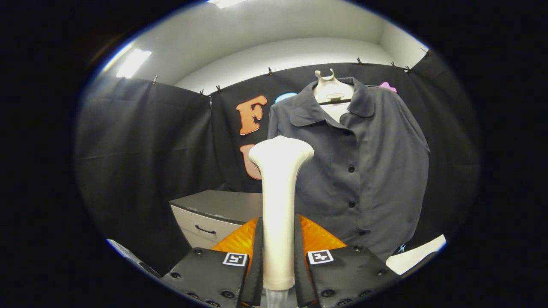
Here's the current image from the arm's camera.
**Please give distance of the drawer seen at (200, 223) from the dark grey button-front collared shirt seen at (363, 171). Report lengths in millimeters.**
594 mm

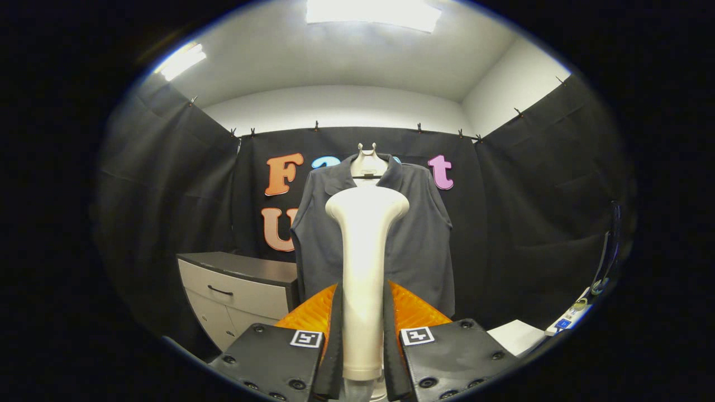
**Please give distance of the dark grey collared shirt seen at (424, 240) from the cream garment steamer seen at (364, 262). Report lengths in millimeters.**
397 mm

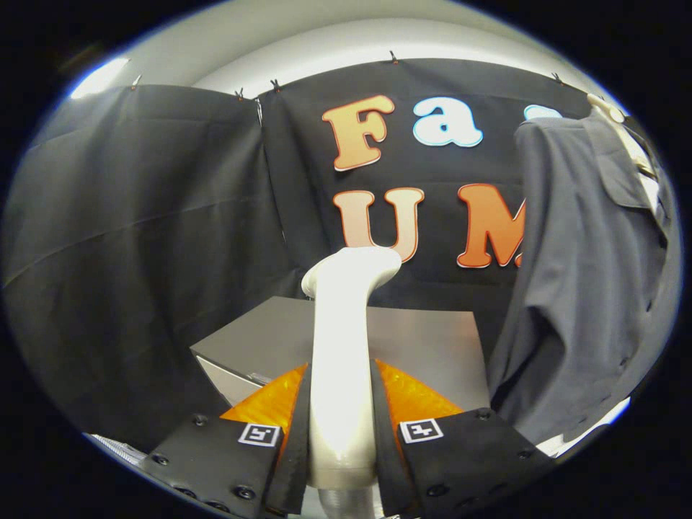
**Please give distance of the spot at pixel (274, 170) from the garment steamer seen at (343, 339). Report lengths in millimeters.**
1000 mm

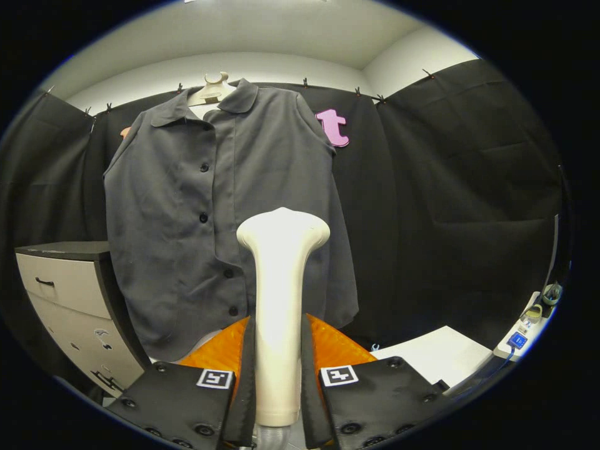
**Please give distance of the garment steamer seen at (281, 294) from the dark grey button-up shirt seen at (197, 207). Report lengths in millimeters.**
248 mm

